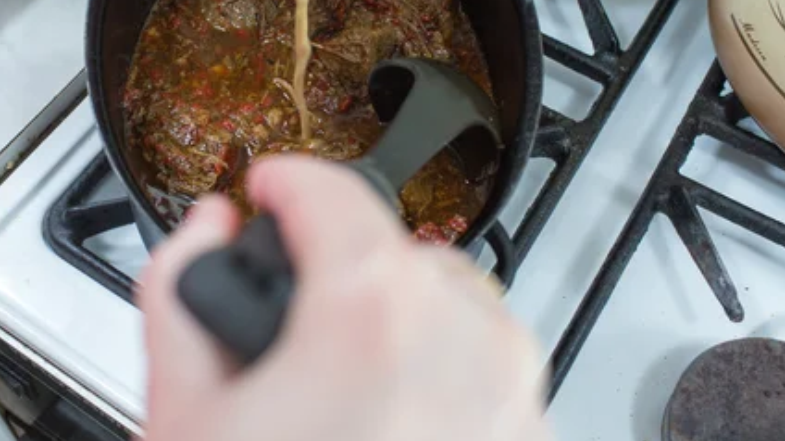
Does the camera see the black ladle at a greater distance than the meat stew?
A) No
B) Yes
A
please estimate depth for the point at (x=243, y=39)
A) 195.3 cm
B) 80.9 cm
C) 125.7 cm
B
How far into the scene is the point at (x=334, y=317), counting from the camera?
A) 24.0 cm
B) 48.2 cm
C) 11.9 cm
B
